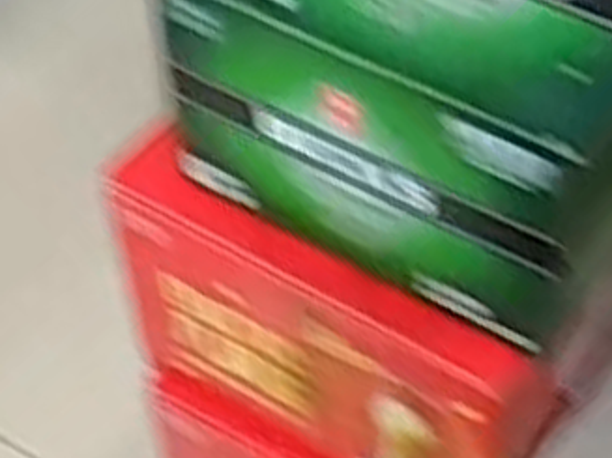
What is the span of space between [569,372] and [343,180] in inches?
10.08

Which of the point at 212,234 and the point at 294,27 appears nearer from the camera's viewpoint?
the point at 294,27

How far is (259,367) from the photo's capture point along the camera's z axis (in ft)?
3.137

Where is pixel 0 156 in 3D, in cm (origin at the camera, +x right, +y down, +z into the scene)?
(-47.8, -11.4, 217.5)

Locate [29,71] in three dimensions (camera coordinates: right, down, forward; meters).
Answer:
(-0.445, -0.253, 2.234)

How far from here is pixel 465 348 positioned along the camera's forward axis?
0.818 m

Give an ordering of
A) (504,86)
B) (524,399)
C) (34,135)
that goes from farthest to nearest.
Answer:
(34,135) → (524,399) → (504,86)

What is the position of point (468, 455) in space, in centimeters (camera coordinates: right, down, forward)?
(10.2, 14.2, 86.7)

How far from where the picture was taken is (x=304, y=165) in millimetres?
814

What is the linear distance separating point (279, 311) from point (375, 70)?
21.7 cm

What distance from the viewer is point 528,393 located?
826 millimetres

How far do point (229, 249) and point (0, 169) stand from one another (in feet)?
4.476

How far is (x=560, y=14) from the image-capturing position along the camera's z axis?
2.447 ft

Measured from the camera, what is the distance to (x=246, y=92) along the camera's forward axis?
0.800 metres

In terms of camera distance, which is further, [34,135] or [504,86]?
[34,135]

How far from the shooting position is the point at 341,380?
0.903 meters

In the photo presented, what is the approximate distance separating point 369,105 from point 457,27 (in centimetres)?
6.2

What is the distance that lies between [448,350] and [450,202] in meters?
0.108

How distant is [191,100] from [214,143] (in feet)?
0.136

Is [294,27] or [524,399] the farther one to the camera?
[524,399]

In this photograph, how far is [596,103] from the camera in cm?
70.2

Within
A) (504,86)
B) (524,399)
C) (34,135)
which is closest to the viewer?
(504,86)

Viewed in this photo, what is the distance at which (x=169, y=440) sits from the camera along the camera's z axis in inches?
43.49
